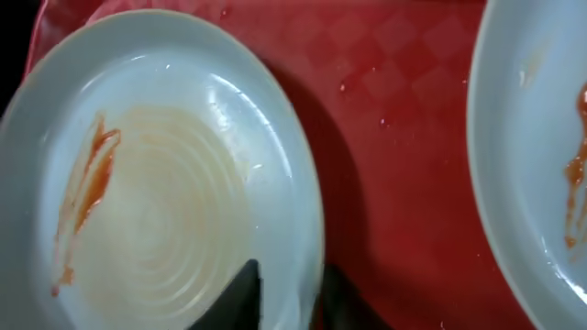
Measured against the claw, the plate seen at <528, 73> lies right.
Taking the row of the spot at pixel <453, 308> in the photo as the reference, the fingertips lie above it.
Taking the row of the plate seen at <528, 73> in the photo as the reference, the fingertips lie below it.
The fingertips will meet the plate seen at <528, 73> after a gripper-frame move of 68 mm to the right, 60 mm up and 16 mm forward.
